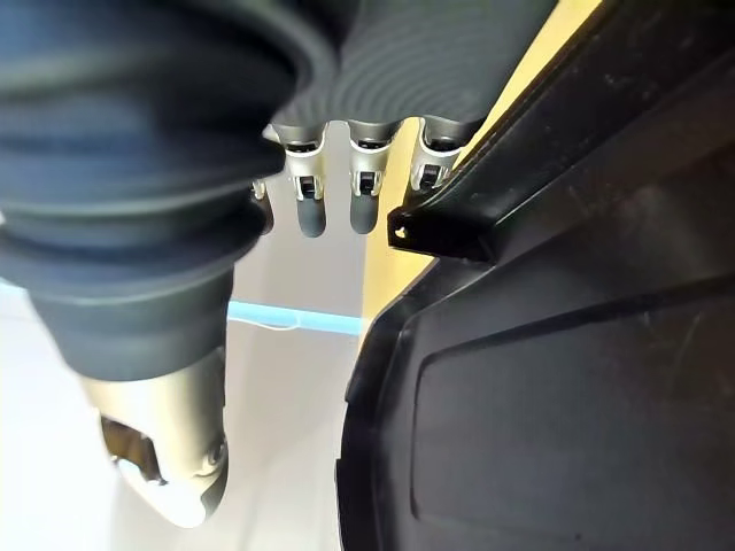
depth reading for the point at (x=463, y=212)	144 millimetres
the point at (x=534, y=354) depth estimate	131 millimetres
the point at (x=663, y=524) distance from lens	85 millimetres
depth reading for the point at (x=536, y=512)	123 millimetres
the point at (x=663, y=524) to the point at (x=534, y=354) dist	57 millimetres
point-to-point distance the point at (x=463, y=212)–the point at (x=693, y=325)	80 millimetres
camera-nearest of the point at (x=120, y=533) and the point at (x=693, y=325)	the point at (x=693, y=325)
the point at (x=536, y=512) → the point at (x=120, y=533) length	629 millimetres
